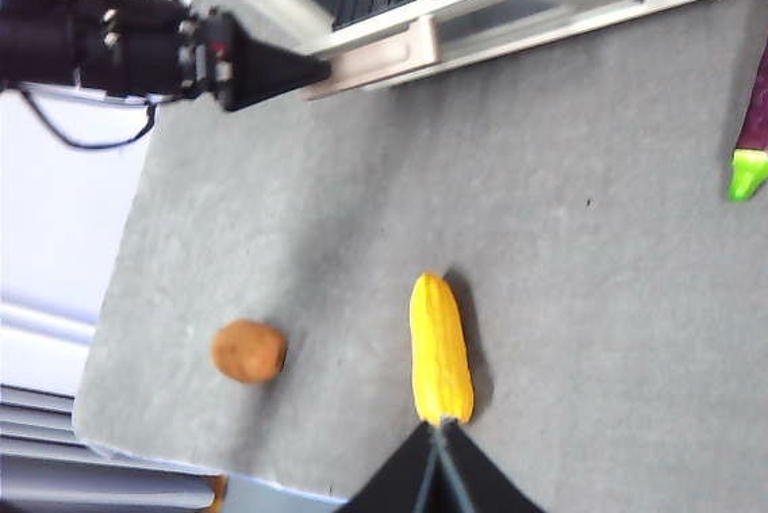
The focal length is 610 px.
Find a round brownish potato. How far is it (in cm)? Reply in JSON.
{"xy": [248, 351], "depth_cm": 59.5}
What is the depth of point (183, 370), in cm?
73.8
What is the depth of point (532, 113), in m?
0.526
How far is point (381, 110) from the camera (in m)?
0.650
